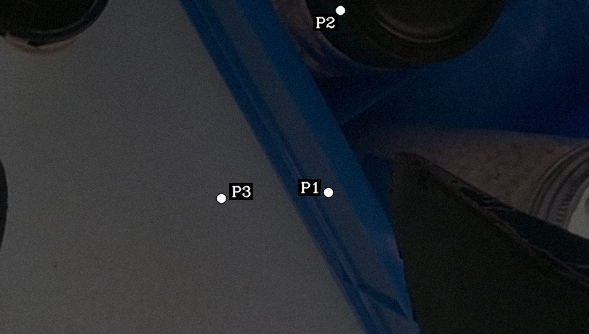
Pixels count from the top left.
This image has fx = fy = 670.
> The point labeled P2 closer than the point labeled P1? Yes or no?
yes
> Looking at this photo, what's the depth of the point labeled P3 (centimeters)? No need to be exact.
31 cm
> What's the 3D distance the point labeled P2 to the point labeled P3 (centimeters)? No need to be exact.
13 cm
